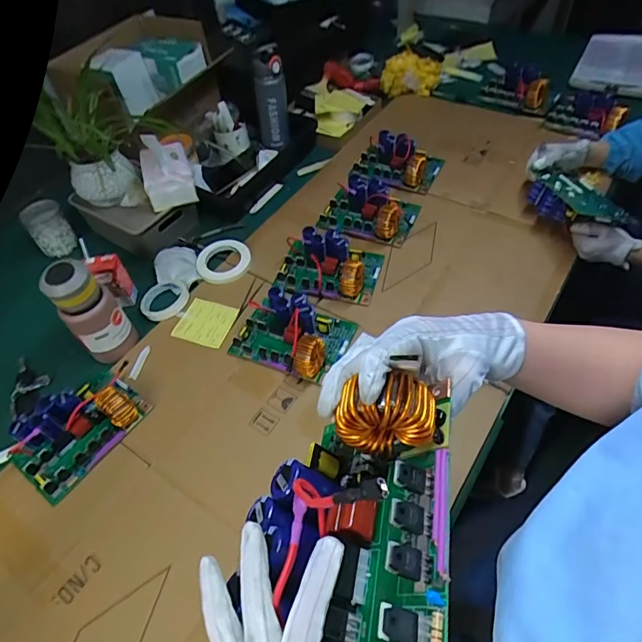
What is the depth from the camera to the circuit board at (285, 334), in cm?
80.3
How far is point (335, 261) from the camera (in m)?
0.862
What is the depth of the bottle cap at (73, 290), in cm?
73.8
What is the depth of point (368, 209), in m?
0.949
